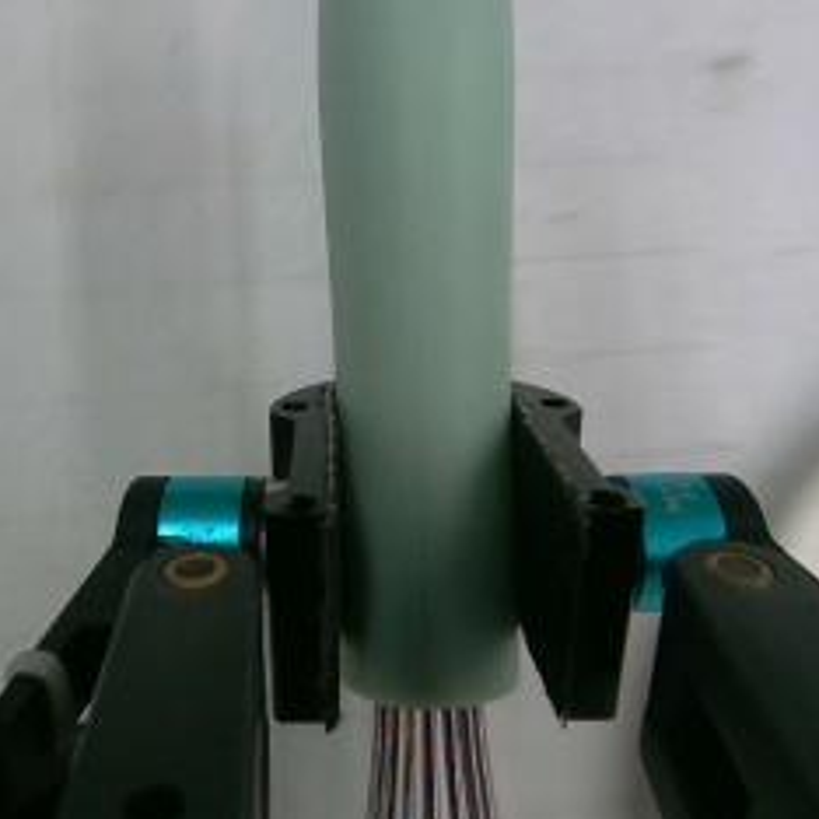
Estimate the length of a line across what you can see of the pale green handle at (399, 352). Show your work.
Real size ≈ 2.1 cm
Endpoints: (336, 355), (508, 349)
Apparent size = sqrt((508 - 336)^2 + (355 - 349)^2) = 172 px
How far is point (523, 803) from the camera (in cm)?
13.0
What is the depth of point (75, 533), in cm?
13.1
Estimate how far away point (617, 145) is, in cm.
15.6
